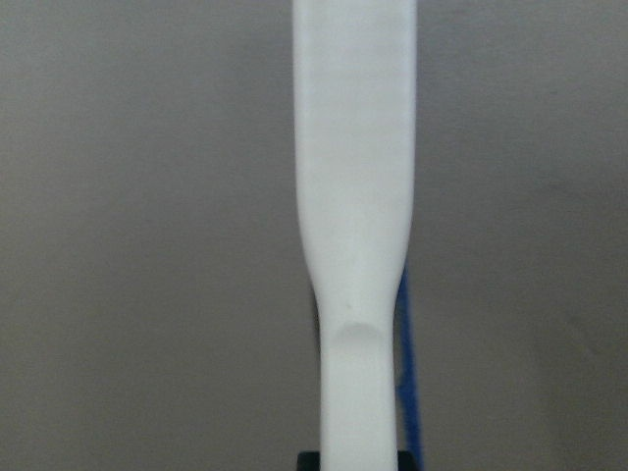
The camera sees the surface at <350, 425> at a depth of 0.124 m.
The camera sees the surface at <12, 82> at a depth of 0.256 m.
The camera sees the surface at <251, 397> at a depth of 0.228 m.
